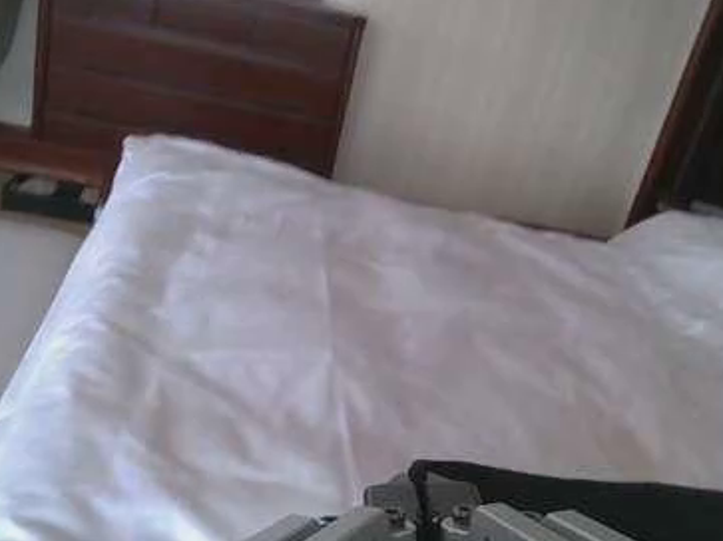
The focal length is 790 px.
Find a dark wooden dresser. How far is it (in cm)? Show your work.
Position in the image: (154, 46)
Edges: (38, 40), (349, 87)
Span in the image = sqrt((349 - 38)^2 + (87 - 40)^2) = 315 px
Actual span ≈ 113.7 cm
Distance from the camera = focal length * actual span / span in the image = 790 * 113.7 / 315 = 285.2 cm
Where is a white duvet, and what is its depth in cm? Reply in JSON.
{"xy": [269, 335], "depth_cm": 94.1}
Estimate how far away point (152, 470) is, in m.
0.666
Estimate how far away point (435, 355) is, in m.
1.010
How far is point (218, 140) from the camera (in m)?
3.039
